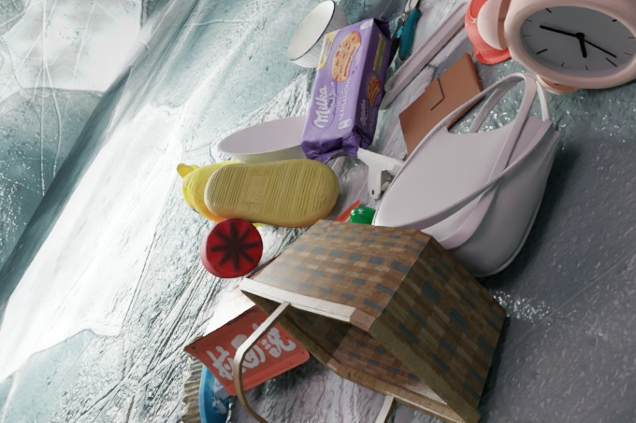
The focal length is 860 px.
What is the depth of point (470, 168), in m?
0.787
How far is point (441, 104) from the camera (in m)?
1.002
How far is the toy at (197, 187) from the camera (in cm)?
125.3
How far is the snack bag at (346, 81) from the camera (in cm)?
114.0
